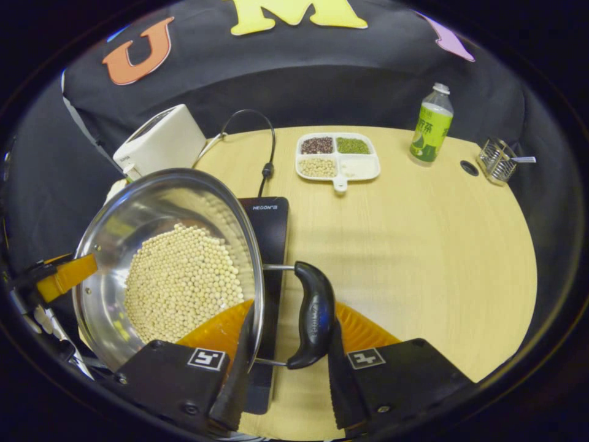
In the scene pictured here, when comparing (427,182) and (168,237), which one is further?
(427,182)

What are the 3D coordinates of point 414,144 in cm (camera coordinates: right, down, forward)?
(24.5, -17.6, 32.0)

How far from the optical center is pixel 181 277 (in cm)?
18.9

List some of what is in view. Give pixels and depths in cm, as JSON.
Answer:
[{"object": "worktop", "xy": [431, 258], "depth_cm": 23.4}, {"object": "divided tray", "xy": [337, 156], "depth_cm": 35.3}]

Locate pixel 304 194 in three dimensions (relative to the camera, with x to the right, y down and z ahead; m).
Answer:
(0.017, -0.050, 0.333)

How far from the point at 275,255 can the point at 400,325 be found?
0.621 ft

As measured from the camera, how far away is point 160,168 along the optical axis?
1.042ft

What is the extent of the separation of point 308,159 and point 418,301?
32.7 cm

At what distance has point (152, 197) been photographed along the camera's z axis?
19.6 cm

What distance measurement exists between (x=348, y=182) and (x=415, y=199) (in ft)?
0.42

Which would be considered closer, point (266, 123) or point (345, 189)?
point (345, 189)

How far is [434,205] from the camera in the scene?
28.2cm

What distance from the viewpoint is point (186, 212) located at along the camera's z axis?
8.32 inches

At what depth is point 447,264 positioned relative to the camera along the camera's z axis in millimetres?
223

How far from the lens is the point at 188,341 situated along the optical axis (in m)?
0.07

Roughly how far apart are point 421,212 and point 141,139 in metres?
0.53

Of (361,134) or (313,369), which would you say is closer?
(313,369)

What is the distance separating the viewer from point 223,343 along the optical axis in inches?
3.00
